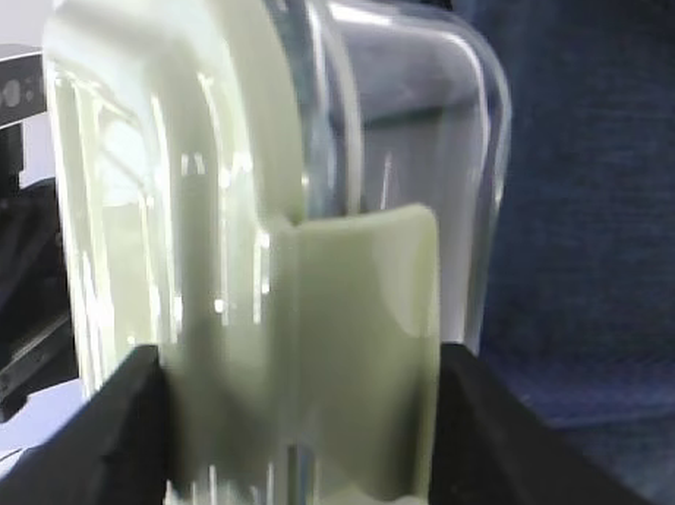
Not the pixel distance, the real one: how far is the spot at (246, 60) from the spot at (344, 142), in centimetres? Answer in JSON.
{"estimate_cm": 1.6}

Need depth of the spot at (374, 384) from the camera. (in centimetres) Answer in JSON.
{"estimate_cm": 9.7}

Give the depth of the spot at (344, 142) relative to the camera. (in centimetres) Answer in JSON.
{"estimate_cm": 9.0}

Determine the distance from the spot at (117, 85) to the spot at (283, 450). (in centimetres) Answer in JSON.
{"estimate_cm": 5.7}

